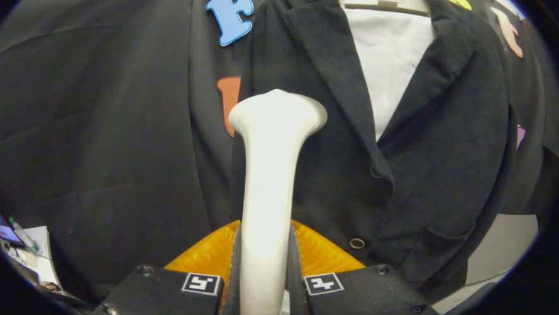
What's farther from the viewpoint: the surface at (207, 187) or the spot at (391, 62)? -> surface at (207, 187)
Along the viewing direction, how far away is the surface at (265, 152) in cm? Just the number. -> 13.7
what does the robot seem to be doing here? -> probably steaming a hanging jacket
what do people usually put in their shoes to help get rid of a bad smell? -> baking soda
Which is farther from the spot the photo was taken from, the white garment steamer at (268, 189) or the dark corduroy jacket at (426, 138)? -> dark corduroy jacket
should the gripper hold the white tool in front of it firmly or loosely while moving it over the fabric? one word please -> firmly
Estimate how far the white garment steamer at (268, 189) lies from the surface at (265, 152) in the physical scene. [cm] Just the number. -> 2.9
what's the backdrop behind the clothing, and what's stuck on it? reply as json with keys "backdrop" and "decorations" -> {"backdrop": "black cloth", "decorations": "colorful letters"}
